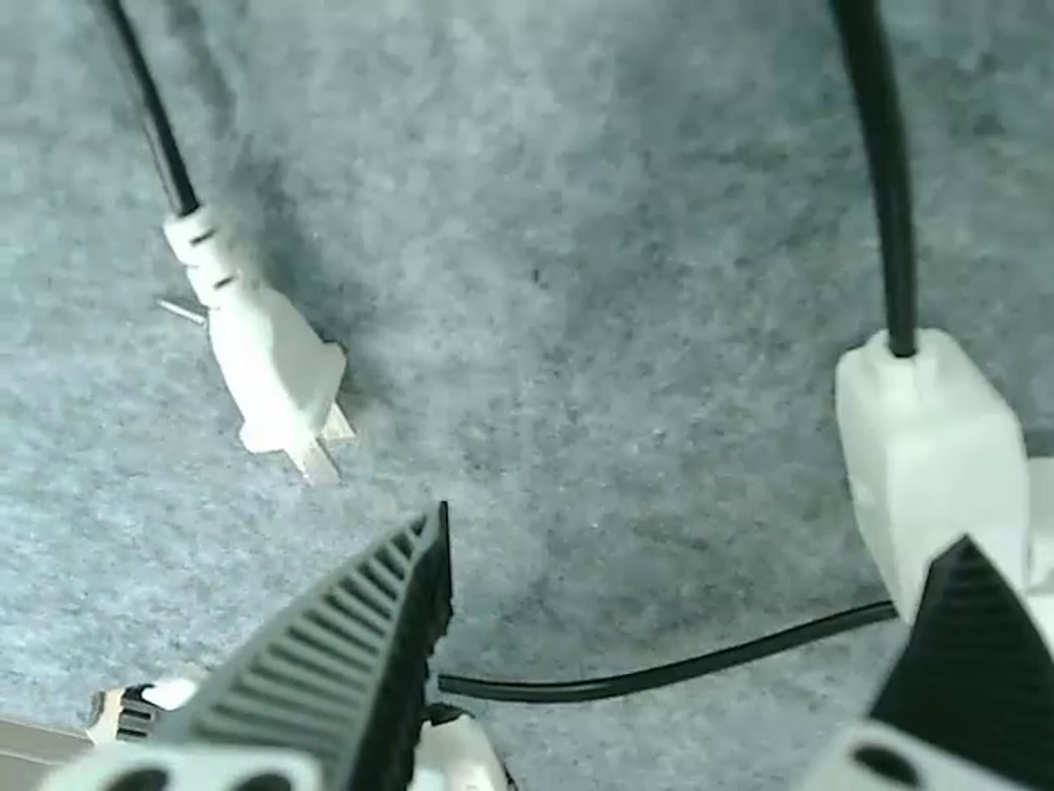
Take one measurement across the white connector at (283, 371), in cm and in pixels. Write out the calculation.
Real size ~ 4.3 cm
Endpoints: (240, 253), (324, 482)
Size in pixels = sqrt((324 - 240)**2 + (482 - 253)**2) = 244 px
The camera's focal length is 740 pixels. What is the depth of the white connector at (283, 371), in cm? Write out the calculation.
Distance = focal length * real size / size in pixels = 740 * 4.3 / 244 = 13.0 cm
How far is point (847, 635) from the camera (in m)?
0.189
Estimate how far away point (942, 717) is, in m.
0.076
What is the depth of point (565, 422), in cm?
14.6
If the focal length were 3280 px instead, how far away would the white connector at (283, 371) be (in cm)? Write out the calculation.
Distance = focal length * real size / size in pixels = 3280 * 4.3 / 244 = 57.8 cm
